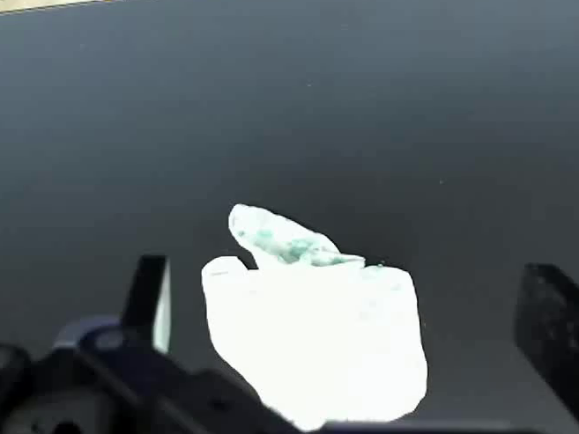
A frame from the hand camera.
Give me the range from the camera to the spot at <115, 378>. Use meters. Approx. 0.103 meters
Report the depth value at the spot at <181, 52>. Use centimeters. Approx. 47.2 centimeters
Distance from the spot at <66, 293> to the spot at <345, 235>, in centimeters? Approx. 25.4 centimeters
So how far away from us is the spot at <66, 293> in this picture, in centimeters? Approx. 56.0 centimeters
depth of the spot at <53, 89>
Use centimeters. Approx. 49.9 centimeters
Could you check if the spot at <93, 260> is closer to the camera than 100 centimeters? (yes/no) Yes
